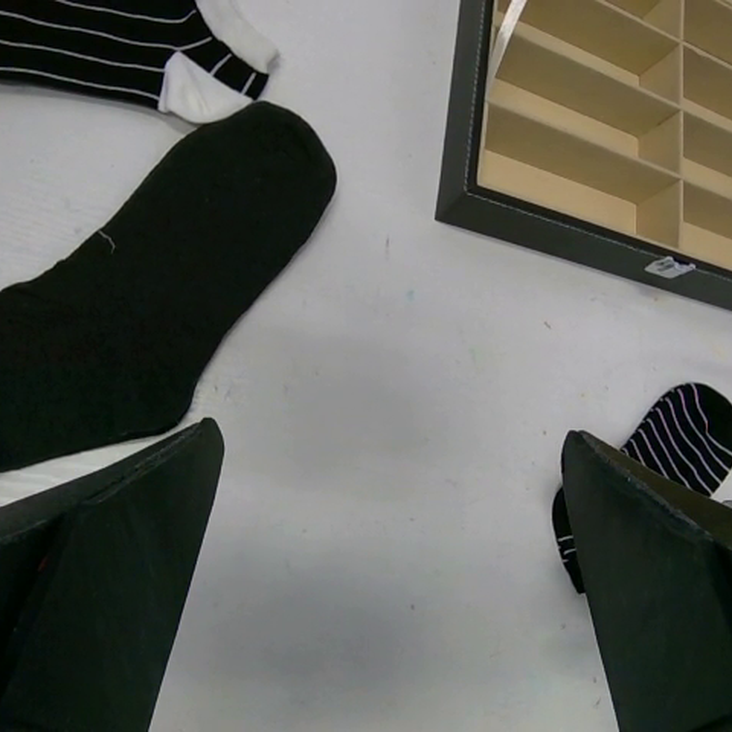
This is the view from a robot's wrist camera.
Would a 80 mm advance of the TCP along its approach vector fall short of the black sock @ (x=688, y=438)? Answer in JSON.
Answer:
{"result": true}
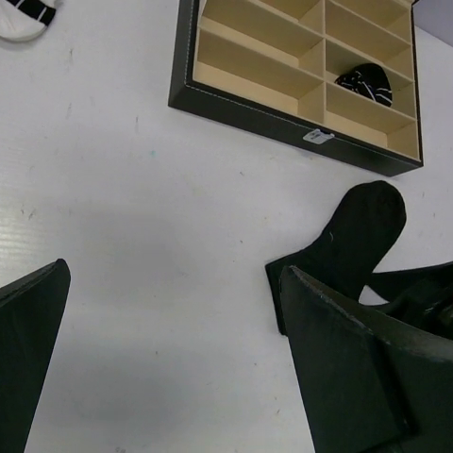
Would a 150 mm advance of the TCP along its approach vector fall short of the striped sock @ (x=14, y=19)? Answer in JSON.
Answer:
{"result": true}
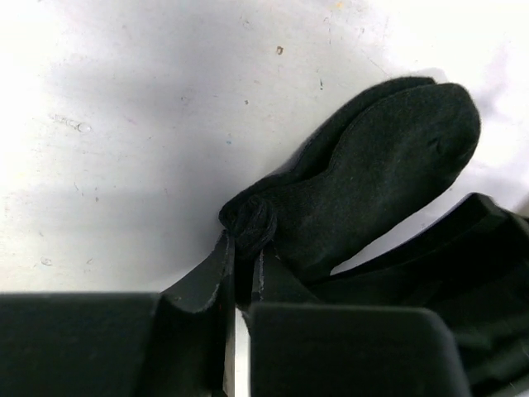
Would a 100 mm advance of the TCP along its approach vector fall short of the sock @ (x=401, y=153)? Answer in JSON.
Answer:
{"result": false}
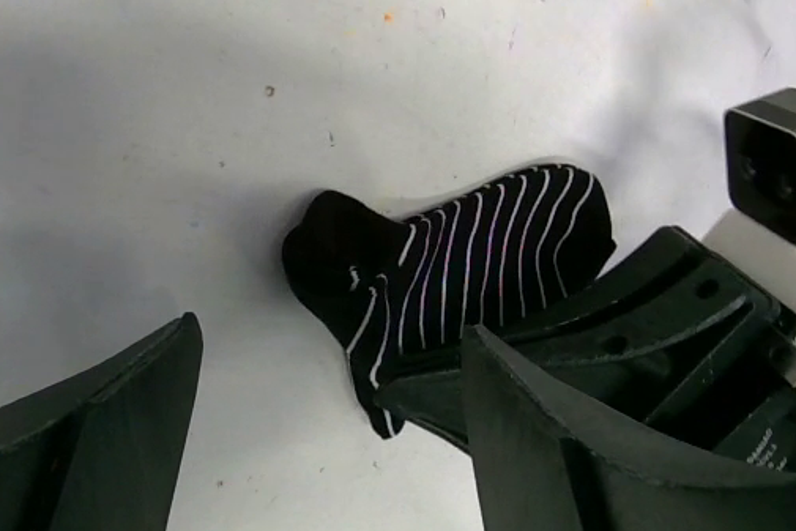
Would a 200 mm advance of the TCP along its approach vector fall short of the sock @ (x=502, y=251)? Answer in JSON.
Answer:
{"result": false}
